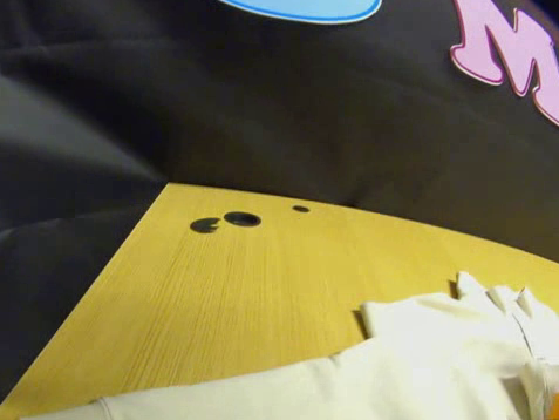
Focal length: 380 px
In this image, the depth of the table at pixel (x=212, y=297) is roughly 34 cm.
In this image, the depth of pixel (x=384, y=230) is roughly 63 cm.
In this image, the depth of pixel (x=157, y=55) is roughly 50 cm.
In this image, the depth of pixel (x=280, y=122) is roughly 59 cm.
